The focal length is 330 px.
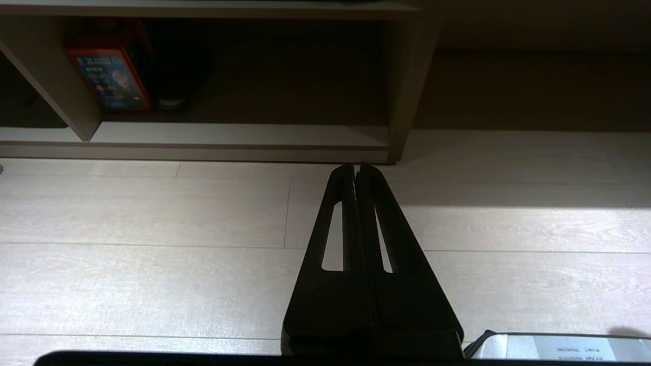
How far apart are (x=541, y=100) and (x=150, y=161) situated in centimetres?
120.6

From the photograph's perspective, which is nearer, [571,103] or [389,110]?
[389,110]

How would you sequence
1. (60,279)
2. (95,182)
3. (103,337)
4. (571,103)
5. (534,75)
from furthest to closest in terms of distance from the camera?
(534,75) → (571,103) → (95,182) → (60,279) → (103,337)

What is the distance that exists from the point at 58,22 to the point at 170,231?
1.755ft

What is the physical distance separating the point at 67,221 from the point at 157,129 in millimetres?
313

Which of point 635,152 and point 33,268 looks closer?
point 33,268

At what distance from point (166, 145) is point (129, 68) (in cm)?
19.9

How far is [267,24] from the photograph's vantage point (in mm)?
1105

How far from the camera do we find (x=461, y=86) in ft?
3.606

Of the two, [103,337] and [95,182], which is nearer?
[103,337]

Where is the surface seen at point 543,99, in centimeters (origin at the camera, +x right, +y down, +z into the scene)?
(69.9, -27.9, 106.5)

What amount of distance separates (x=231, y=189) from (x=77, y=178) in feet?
1.392

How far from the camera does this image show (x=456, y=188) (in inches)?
34.39

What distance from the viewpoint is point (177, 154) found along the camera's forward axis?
89.2 centimetres

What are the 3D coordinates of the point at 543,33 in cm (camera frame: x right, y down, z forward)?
(73.9, -52.1, 112.8)

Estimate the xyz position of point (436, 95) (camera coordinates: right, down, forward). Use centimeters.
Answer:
(35.3, -29.2, 107.4)

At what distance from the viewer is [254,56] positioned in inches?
41.76

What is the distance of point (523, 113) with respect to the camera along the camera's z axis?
1033 millimetres

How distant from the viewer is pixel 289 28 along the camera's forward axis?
3.659 ft

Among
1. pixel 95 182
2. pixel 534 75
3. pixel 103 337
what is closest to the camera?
pixel 103 337

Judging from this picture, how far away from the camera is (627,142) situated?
96.6 cm

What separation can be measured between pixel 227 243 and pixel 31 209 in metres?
0.519

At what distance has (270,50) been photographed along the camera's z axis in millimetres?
1079
